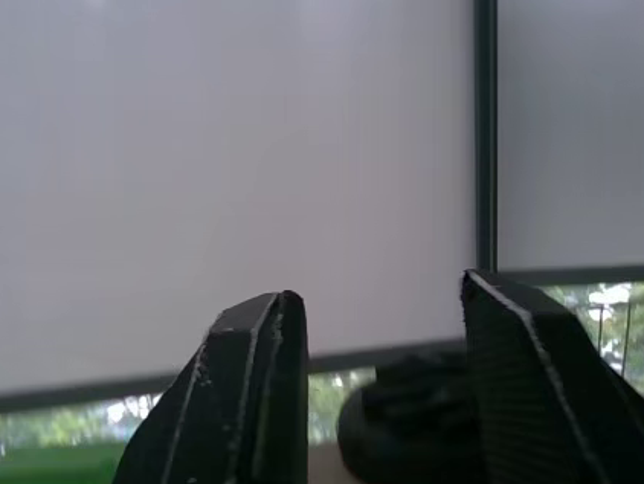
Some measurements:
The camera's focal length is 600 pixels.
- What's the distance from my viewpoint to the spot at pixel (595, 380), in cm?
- 6.6 cm
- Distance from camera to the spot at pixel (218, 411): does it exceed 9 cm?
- No
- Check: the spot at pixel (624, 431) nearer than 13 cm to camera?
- Yes
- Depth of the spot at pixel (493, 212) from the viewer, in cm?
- 68.6 cm
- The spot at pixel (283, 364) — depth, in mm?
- 77 mm
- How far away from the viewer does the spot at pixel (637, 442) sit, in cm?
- 6.1 cm
